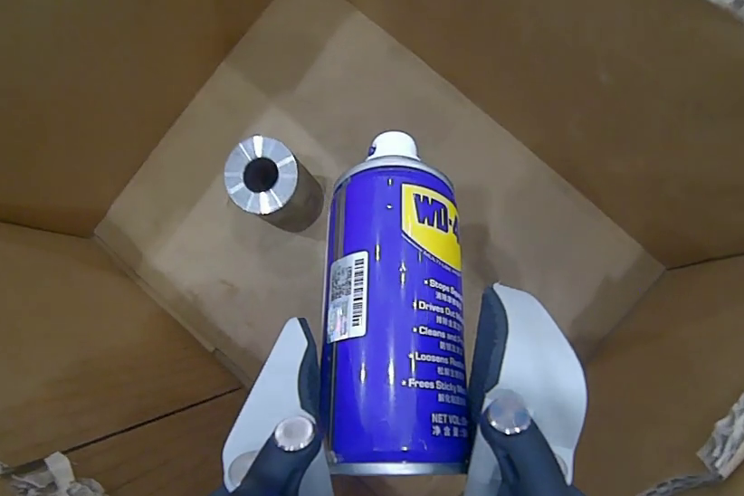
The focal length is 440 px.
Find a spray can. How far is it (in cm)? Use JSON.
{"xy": [393, 403], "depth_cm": 9.8}
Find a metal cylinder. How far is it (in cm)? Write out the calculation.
Position in the image: (268, 184)
Opposite edges: (247, 212), (298, 161)
Size in pixels = sqrt((298 - 247)^2 + (212 - 161)^2) = 72 px
Actual size: about 3.5 cm
Depth = focal length * actual size / size in pixels = 440 * 3.5 / 72 = 21.4 cm
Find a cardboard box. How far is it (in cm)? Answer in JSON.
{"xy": [83, 12], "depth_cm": 18.4}
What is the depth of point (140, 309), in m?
0.254
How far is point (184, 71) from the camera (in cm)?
25.1
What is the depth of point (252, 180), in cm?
21.9
